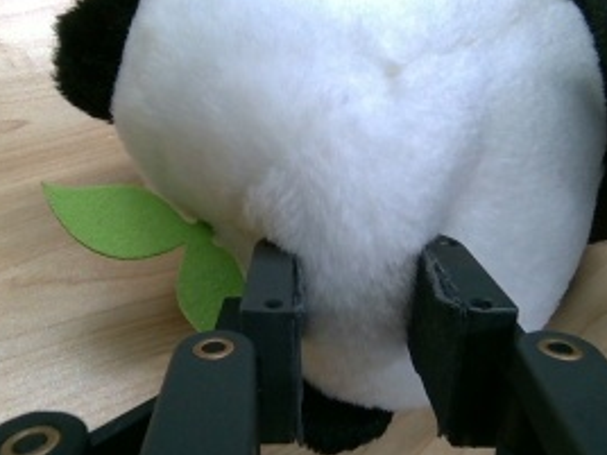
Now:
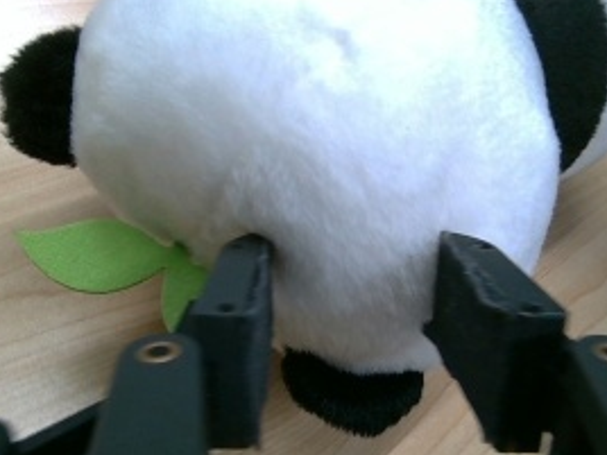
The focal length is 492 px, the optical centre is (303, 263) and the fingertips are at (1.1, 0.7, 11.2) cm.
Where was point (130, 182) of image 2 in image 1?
[160, 162]
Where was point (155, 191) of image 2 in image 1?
[183, 178]
